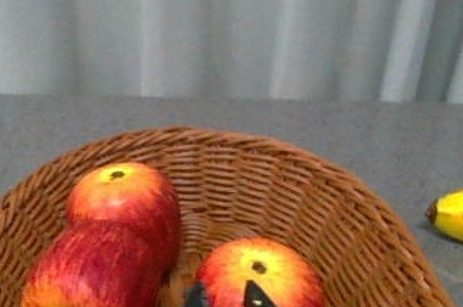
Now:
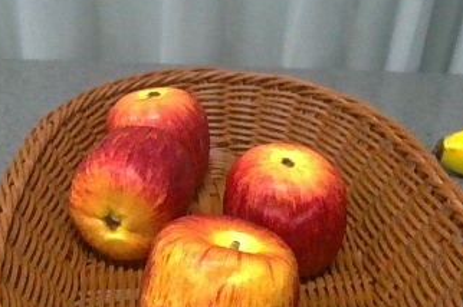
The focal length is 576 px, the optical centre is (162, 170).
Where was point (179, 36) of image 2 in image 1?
[160, 67]
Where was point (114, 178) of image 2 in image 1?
[65, 295]
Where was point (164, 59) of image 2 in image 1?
[145, 90]
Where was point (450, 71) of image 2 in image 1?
[449, 98]
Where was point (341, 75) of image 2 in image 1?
[332, 108]
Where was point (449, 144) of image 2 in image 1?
[443, 207]
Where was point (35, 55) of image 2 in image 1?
[10, 88]
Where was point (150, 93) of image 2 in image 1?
[113, 174]
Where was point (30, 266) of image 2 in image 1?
out of view
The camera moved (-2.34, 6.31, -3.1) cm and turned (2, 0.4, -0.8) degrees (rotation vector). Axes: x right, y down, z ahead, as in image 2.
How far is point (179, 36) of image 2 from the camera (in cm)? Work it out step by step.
In image 1: (160, 67)
Lens distortion: small
Without the rotation = (160, 67) rotated by (-2, -0.4, 0.8) degrees = (157, 88)
Parallax in y = 88 − 36 = 52 px
Pixels from centre = 88 − 170 = -82 px
Depth = (focal length × move down − pixels from centre × move ahead) ÷ parallax = (576 × 6.31 − (-82) × (-3.1)) ÷ 52 = (3634.56 − 254.2) ÷ 52 = 3380.36 ÷ 52 = 65.0 cm
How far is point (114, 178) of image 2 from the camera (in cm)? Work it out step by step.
In image 1: (65, 295)
Lens distortion: small
Without the rotation = (65, 295) rotated by (-2, -0.4, 0.8) degrees = (58, 315)
Parallax in y = 315 − 178 = 137 px
Pixels from centre = 315 − 170 = 145 px
Depth = (focal length × move down − pixels from centre × move ahead) ÷ parallax = (576 × 6.31 − 145 × (-3.1)) ÷ 137 = (3634.56 − (-449.5)) ÷ 137 = 4084.06 ÷ 137 = 29.8 cm
